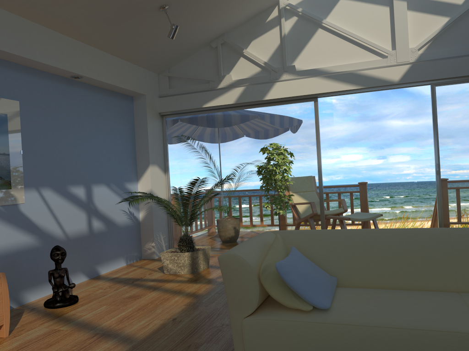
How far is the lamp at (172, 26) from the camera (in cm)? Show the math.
Edges: (164, 4), (174, 39)
Physical size ≈ 38.3 cm
Apparent size = √((174 - 164)² + (39 - 4)²) = 36 px
Focal length ≈ 410 px
Distance from the camera = focal length × physical size / apparent size = 410 × 38.3 / 36 = 436.2 cm
